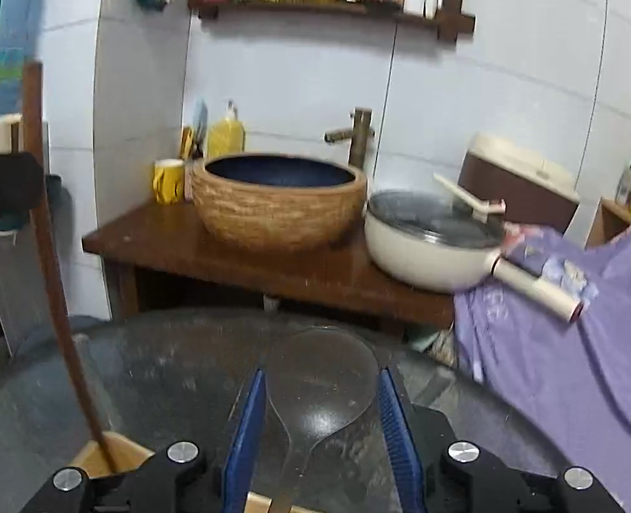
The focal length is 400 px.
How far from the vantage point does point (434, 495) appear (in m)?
0.064

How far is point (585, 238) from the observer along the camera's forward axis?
39.97 inches

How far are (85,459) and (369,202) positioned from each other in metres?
0.686

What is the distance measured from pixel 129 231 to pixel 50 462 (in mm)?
624

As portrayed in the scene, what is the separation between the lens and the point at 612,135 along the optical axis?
2.889 ft

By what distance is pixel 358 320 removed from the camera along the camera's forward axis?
745 millimetres

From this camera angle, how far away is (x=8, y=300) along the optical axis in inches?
28.96

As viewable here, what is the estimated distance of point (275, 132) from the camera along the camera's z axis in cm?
109.2

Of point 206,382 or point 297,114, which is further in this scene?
point 297,114

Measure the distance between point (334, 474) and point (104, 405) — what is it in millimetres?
270

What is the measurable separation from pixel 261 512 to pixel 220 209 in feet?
2.059

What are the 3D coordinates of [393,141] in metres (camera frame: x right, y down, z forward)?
(0.213, -0.318, 1.040)

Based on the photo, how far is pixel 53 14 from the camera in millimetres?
647

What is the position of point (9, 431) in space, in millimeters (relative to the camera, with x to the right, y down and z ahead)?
(-347, 191, 313)

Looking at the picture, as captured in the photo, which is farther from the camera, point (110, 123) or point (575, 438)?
point (110, 123)

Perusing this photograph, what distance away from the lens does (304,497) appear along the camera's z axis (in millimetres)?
324

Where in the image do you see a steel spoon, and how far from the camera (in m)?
(321,394), 0.124 m

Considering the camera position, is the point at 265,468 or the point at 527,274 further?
the point at 527,274
